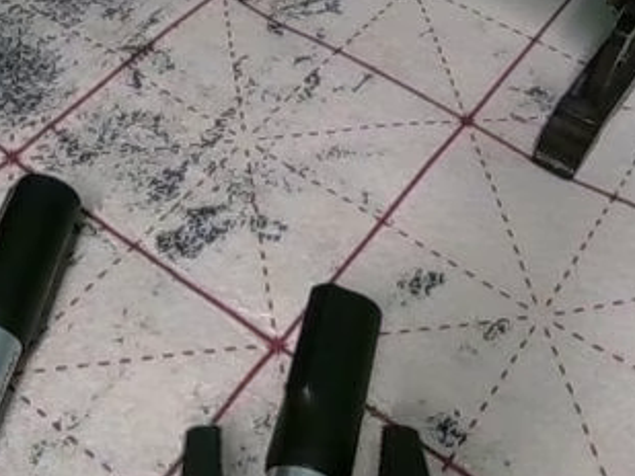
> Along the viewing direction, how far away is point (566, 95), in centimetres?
Point (566, 95) sits about 24.4 cm away.
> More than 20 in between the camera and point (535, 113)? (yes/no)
no
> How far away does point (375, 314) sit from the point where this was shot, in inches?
Maybe 8.0 in.
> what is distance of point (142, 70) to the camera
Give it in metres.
About 0.266 m from the camera.
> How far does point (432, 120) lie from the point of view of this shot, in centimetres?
26.3 cm from the camera.
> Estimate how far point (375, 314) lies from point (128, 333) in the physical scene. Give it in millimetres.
roughly 64 mm
